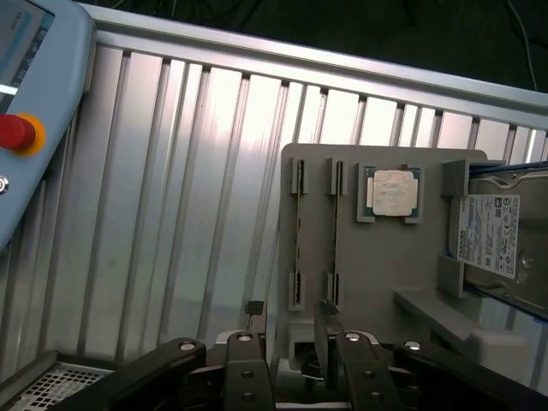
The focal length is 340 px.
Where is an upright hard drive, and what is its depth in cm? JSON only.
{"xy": [496, 231], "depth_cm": 26.3}
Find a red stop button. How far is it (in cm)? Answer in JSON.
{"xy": [16, 134], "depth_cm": 27.4}
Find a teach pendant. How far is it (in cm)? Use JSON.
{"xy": [39, 102], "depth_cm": 29.2}
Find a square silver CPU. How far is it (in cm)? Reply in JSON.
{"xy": [390, 191], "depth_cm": 32.2}
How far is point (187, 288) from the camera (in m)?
0.339
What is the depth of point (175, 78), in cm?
33.3
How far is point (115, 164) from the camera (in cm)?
33.3
